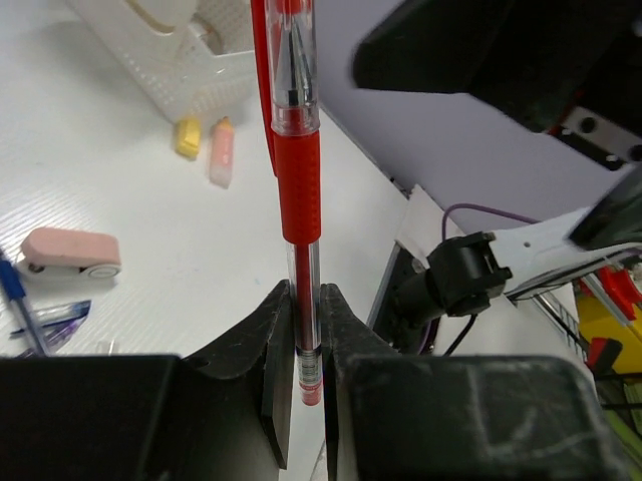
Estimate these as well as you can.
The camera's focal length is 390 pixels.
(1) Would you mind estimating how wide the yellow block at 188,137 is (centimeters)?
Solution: 2.7 centimeters.
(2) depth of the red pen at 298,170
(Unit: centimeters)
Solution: 9.0 centimeters.
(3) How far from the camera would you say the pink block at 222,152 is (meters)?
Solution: 0.444 meters.
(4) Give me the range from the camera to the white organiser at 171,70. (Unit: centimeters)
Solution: 38.5 centimeters.
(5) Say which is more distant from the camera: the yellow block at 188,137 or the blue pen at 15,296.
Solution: The yellow block.
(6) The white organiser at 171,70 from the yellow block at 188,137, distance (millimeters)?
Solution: 67 millimeters.
